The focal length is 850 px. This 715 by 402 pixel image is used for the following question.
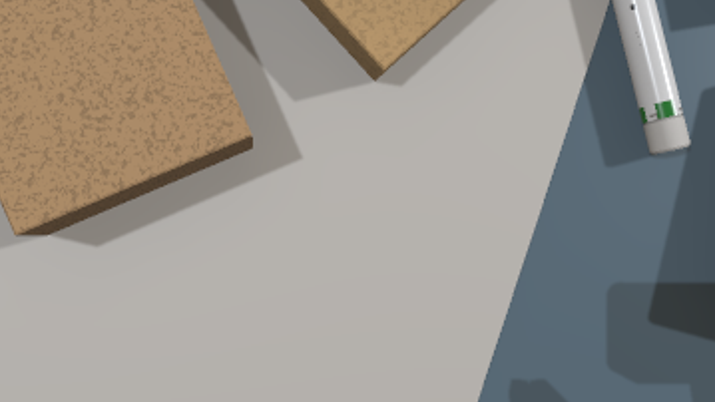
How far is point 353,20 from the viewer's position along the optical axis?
0.322 metres

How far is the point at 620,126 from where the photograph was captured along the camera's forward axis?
0.362 m

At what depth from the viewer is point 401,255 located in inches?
13.64

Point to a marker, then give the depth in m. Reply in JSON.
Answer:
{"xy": [636, 10], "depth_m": 0.346}

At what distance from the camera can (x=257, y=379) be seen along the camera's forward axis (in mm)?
338

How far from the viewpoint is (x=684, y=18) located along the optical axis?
367mm

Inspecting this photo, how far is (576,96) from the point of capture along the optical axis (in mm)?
358
